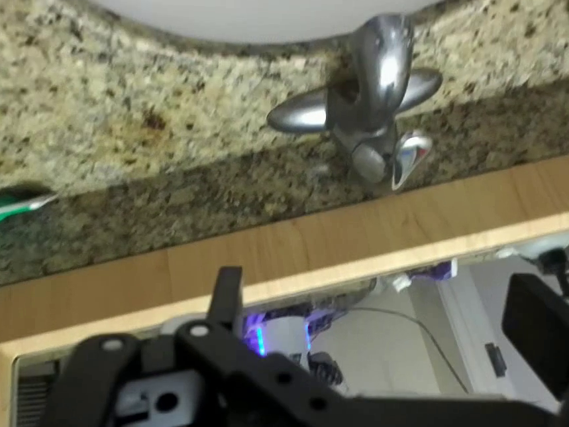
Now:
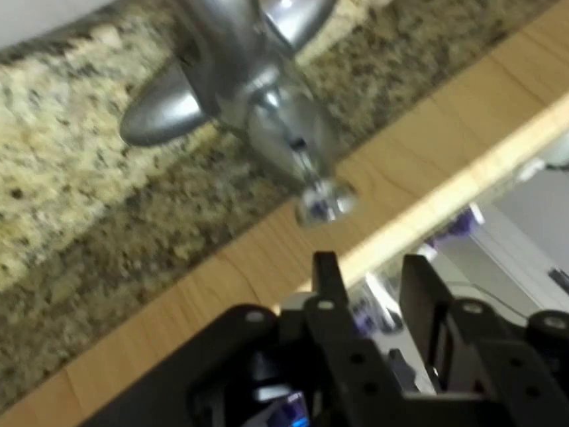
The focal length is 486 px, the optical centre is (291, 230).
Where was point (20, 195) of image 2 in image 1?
[190, 128]
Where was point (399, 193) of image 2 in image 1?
[419, 233]
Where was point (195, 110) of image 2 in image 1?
[322, 122]
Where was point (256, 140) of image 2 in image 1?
[355, 164]
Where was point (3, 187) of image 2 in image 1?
[186, 120]
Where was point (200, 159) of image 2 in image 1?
[302, 151]
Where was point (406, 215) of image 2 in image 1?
[420, 244]
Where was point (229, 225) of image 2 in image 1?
[306, 204]
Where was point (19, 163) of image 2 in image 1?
[204, 110]
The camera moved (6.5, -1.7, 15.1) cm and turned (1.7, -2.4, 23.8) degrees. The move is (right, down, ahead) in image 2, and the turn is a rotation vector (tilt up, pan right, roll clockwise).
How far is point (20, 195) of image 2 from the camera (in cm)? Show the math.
Match in image 1: (190, 128)
Lens distortion: small
With the camera's turn undone = (190, 128) rotated by (-1.7, 2.4, -23.8) degrees = (182, 188)
Disparity in x = 182 - 20 = 162 px
Pixels from centre = 182 - 291 = -109 px
Depth = (focal length × move right - pixels from centre × move ahead) / disparity = (486 × 6.5 - (-109) × 15.1) / 162 = (3159 - (-1645.9)) / 162 = 4804.9 / 162 = 29.7 cm
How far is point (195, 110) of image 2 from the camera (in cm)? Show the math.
Match in image 1: (322, 122)
Lens distortion: small
With the camera's turn undone = (322, 122) rotated by (-1.7, 2.4, -23.8) degrees = (299, 129)
Disparity in x = 299 - 195 = 104 px
Pixels from centre = 299 - 291 = 8 px
Depth = (focal length × move right - pixels from centre × move ahead) / disparity = (486 × 6.5 - 8 × 15.1) / 104 = (3159 - 120.8) / 104 = 3038.2 / 104 = 29.2 cm
